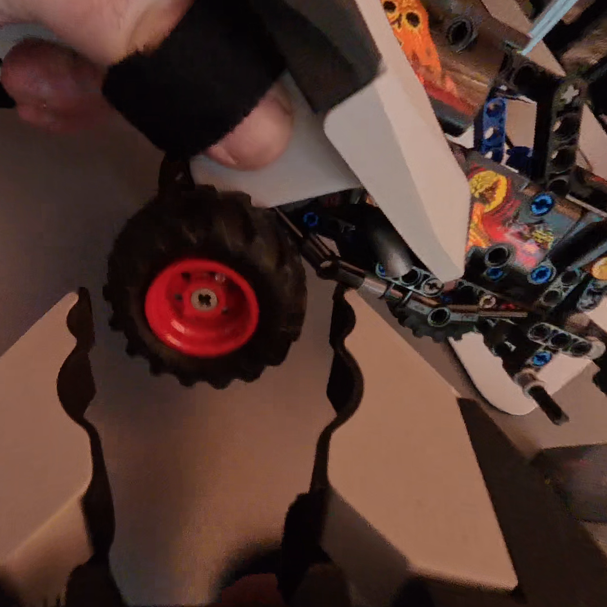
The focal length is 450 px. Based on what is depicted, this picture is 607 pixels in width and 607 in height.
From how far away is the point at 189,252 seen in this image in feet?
0.354

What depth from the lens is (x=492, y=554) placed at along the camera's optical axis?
67mm

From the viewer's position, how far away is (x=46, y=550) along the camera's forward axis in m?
0.056

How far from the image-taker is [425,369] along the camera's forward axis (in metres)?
0.104

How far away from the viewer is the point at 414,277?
0.491 feet

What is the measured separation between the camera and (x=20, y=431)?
7.1 cm

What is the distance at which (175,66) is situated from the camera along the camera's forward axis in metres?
0.089

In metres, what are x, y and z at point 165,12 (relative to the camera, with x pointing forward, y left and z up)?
(0.087, 0.027, 0.056)

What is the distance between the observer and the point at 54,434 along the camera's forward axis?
7.1 cm

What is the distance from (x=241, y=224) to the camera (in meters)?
0.109

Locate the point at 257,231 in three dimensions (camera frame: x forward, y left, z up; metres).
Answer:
(0.108, 0.012, 0.017)

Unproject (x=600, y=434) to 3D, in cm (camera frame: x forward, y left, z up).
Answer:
(31.8, -17.5, -8.2)
